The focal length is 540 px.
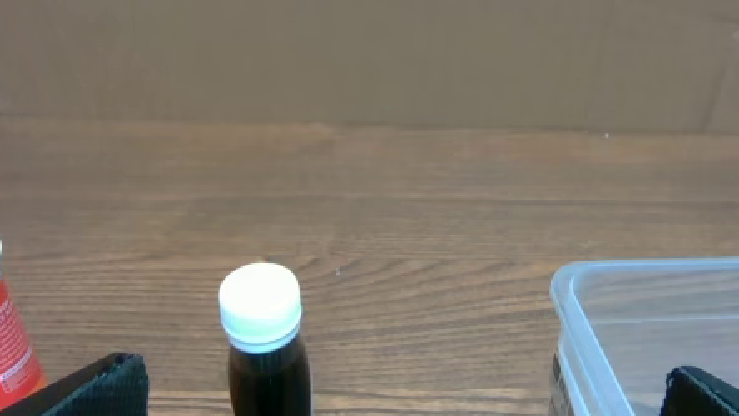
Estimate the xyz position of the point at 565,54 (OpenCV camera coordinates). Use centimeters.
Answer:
(21.1, -16.6, 56.7)

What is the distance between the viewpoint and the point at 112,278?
383 millimetres

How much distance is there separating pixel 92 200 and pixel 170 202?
6.6 centimetres

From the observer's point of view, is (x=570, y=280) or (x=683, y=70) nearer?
(x=570, y=280)

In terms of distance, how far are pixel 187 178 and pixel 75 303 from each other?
0.172m

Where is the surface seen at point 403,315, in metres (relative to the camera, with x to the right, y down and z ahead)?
(0.023, 0.069, 0.351)

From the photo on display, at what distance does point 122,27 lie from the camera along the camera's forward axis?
568 millimetres

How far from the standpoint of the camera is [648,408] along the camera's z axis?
28.3cm

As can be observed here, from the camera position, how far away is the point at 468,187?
49.5 cm

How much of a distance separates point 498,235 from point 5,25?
542 millimetres

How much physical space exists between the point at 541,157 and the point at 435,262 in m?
0.219

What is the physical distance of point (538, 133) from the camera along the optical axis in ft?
1.971

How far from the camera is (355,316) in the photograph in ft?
1.148

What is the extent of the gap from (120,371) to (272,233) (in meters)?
0.341

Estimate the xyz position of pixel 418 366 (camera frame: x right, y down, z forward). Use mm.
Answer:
(29, 92, 314)

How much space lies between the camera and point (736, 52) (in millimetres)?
558

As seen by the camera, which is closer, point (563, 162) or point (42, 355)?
point (42, 355)

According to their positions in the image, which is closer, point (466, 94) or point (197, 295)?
point (197, 295)

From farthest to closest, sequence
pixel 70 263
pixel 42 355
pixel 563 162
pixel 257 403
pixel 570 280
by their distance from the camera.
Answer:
pixel 563 162 → pixel 70 263 → pixel 42 355 → pixel 570 280 → pixel 257 403

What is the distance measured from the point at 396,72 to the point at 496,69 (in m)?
0.109

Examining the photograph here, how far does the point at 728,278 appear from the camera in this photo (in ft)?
0.769

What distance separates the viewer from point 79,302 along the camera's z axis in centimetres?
36.2

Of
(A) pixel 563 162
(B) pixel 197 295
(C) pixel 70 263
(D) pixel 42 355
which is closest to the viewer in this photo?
(D) pixel 42 355
